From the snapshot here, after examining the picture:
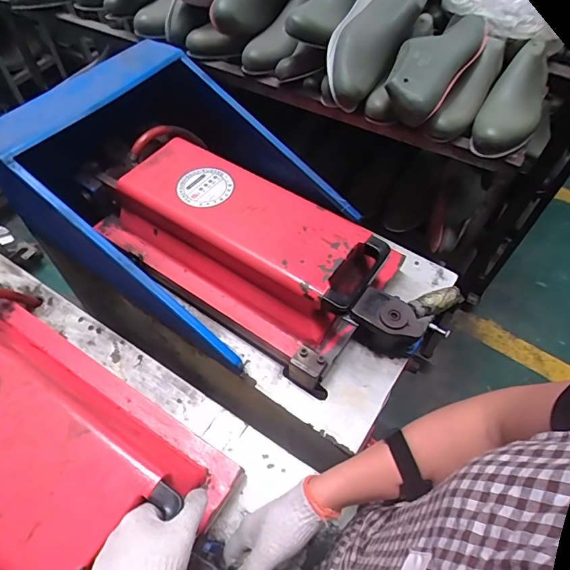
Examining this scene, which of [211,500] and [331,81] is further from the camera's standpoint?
[331,81]

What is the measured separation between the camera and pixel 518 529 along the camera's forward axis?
26.6 centimetres

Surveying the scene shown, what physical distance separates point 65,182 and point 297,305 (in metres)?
0.474

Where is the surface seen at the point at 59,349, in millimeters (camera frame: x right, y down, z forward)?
(-349, 100, 656)

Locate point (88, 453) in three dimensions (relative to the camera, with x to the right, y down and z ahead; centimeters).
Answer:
(-22.5, 19.3, 48.7)

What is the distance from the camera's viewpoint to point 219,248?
0.680 metres

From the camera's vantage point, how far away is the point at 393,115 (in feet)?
2.292

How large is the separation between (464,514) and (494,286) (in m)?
1.726

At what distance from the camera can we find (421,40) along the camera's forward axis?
0.685 metres

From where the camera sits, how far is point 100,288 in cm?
83.0

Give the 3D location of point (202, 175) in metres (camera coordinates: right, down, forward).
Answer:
(-0.146, -0.193, 0.749)

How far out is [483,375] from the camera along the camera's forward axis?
5.494ft

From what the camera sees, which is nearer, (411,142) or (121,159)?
(411,142)

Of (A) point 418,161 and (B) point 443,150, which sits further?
(A) point 418,161

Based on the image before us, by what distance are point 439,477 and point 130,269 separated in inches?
19.71

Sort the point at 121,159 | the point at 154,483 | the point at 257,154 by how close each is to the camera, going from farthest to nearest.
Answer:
the point at 257,154
the point at 121,159
the point at 154,483

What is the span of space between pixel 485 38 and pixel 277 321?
0.612 m

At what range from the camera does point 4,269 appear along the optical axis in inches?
31.08

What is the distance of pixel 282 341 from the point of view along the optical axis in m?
0.669

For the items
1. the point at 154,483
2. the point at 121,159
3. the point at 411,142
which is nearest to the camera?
the point at 154,483

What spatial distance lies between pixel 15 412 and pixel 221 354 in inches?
10.77

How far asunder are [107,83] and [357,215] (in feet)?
1.735

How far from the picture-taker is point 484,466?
0.327m
